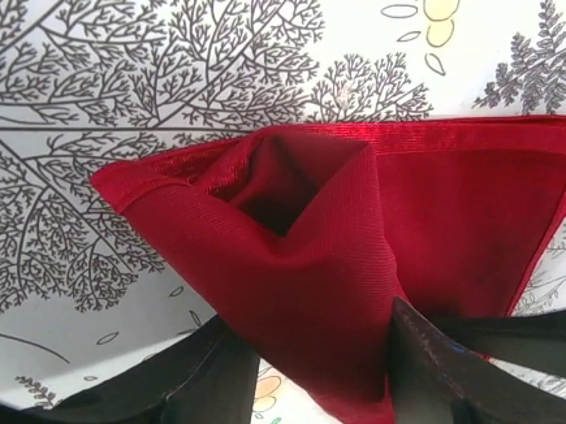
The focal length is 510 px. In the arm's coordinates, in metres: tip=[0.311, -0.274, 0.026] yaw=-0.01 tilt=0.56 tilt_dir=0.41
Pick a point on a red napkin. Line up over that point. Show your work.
Red napkin: at (303, 225)
Where the gripper would land: (319, 305)
Offset right in the image ≈ -0.010 m
Offset up in the image ≈ 0.039 m
Image right, in the arm's axes = (cos(yaw), sin(yaw)) = (cos(-0.01), sin(-0.01)) = (1.000, -0.010)
Image up, in the arm's axes = (-sin(yaw), cos(yaw)) = (0.010, 1.000)
Move = offset right × image right + offset up × image up = -0.010 × (1.000, -0.010) + 0.039 × (0.010, 1.000) = (-0.010, 0.039) m
New position = tip + move = (0.311, -0.274) + (-0.010, 0.039) = (0.301, -0.235) m
Distance to move = √((-0.010)² + 0.039²) = 0.040 m
Lined up already (within 0.02 m)? 0.040 ≥ 0.02, so no
